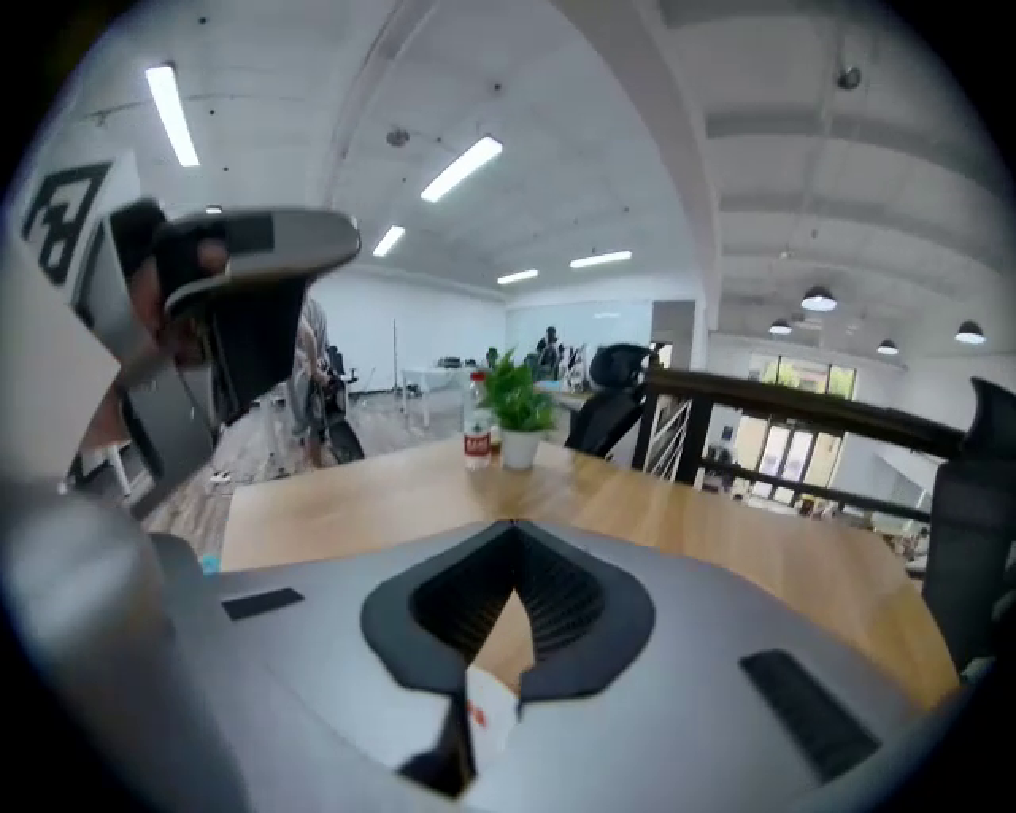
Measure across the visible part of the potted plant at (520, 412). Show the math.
True size ~ 24.8 cm
Edges: (503, 358), (534, 455)
Size in pixels = sqrt((534 - 503)**2 + (455 - 358)**2) = 102 px
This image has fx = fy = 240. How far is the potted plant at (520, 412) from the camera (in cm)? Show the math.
Depth = focal length * true size / size in pixels = 240 * 24.8 / 102 = 58.4 cm
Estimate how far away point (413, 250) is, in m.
5.005
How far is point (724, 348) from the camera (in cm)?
513.6
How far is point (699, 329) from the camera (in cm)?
415.6
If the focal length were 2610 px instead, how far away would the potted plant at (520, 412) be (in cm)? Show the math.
Depth = focal length * true size / size in pixels = 2610 * 24.8 / 102 = 634.6 cm
